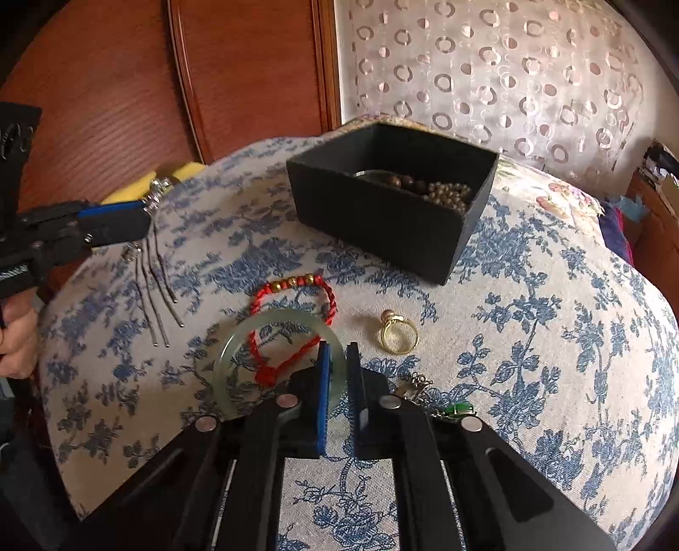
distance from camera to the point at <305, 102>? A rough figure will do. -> About 1.01 m from the camera.
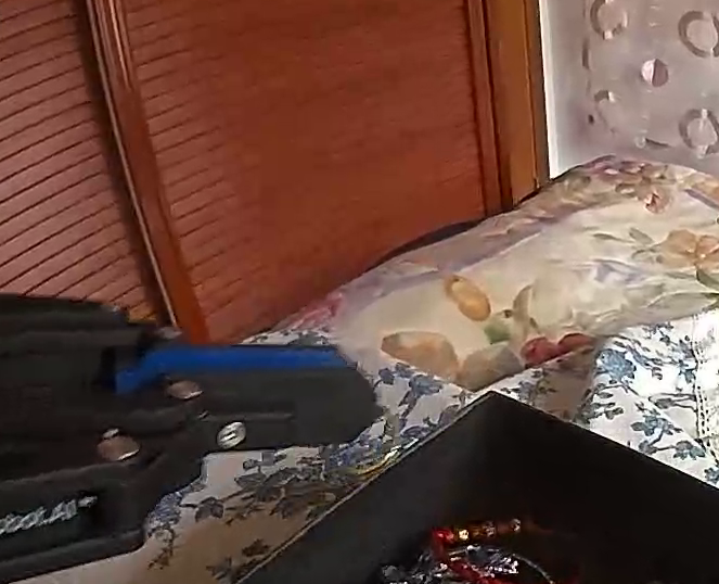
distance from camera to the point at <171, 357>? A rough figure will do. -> About 0.15 m from the camera.
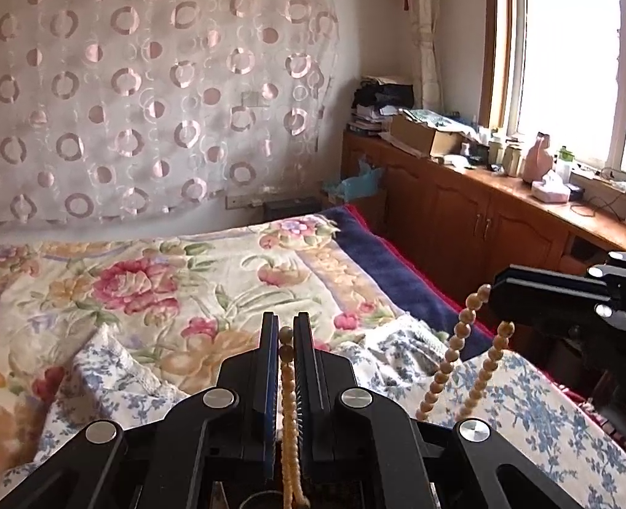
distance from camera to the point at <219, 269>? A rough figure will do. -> About 1.20 m from the camera.
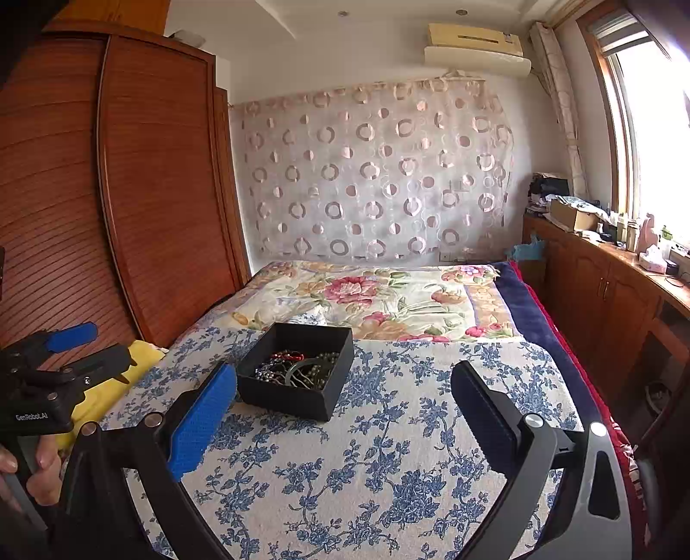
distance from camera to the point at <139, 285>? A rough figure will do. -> About 0.80 m from the camera.
